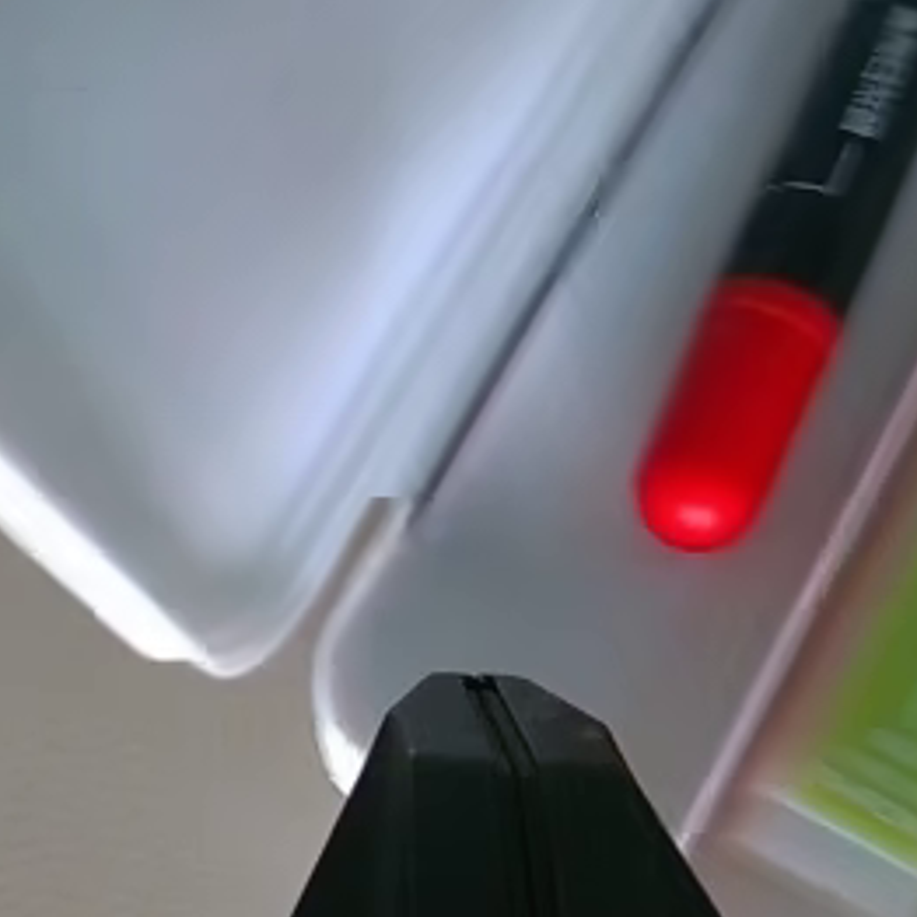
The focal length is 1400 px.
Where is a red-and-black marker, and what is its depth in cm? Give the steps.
Pixel: (768, 334)
Edges: (788, 151), (893, 199)
Size in pixels = √((893 - 788)² + (199 - 151)²) = 115 px
Real size ≈ 1.5 cm
Distance = focal length × real size / size in pixels = 1400 × 1.5 / 115 = 18.3 cm
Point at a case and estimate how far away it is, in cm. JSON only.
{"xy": [260, 190], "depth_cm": 14.3}
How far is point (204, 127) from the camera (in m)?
0.133
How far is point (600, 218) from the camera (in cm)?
18.7
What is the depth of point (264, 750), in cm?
17.5
